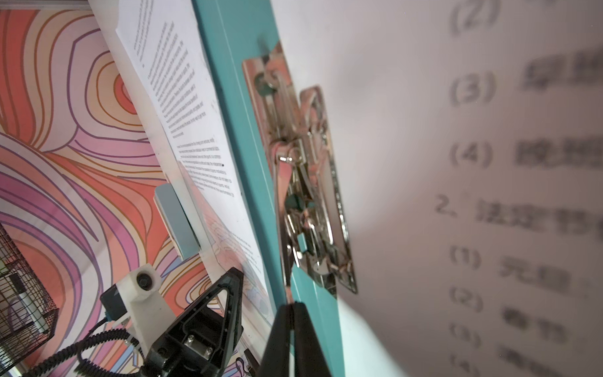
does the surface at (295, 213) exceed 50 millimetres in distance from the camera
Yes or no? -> yes
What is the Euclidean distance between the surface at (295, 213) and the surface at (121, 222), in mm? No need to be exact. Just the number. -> 592
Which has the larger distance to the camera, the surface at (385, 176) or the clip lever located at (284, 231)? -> clip lever located at (284, 231)
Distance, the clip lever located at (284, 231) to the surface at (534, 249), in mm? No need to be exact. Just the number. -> 71
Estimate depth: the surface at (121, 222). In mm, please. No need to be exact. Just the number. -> 502
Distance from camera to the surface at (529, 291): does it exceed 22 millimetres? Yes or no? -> yes
